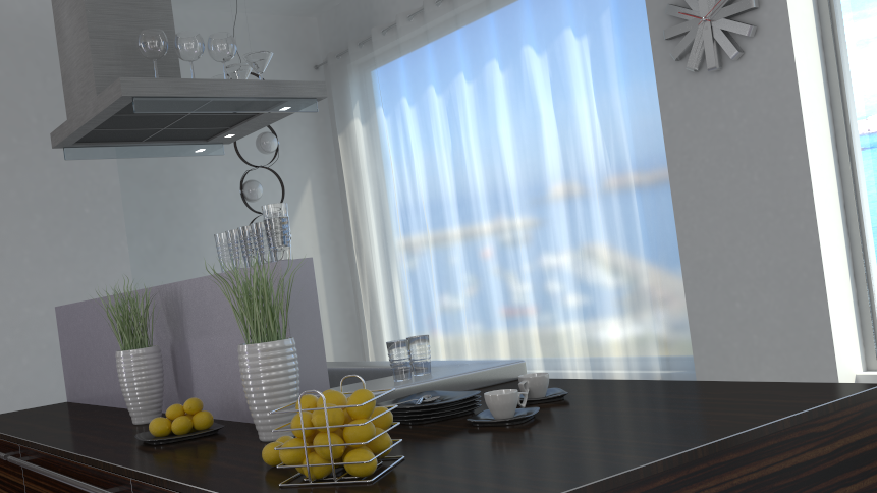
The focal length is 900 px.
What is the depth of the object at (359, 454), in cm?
171.3
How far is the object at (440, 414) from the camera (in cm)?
229.9
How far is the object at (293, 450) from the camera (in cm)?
169.7
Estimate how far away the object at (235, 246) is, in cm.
267.8
